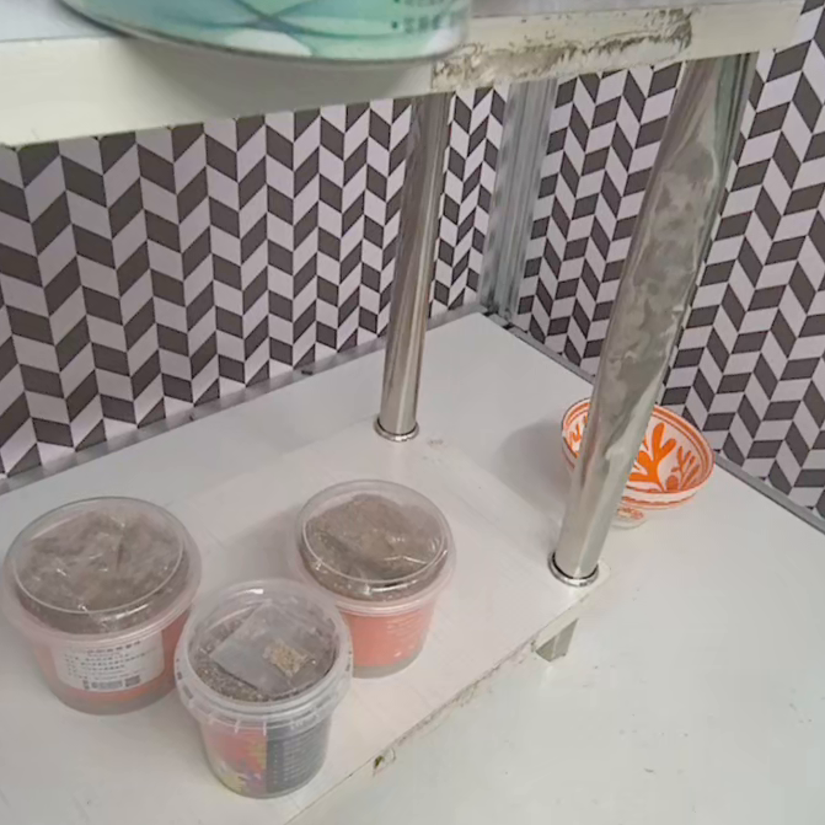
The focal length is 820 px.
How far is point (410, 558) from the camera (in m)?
0.39
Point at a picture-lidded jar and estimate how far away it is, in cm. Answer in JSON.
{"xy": [107, 562], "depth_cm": 35.1}
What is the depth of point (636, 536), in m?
0.62
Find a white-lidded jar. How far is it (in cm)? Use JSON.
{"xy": [263, 654], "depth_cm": 33.3}
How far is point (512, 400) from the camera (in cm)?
72.1
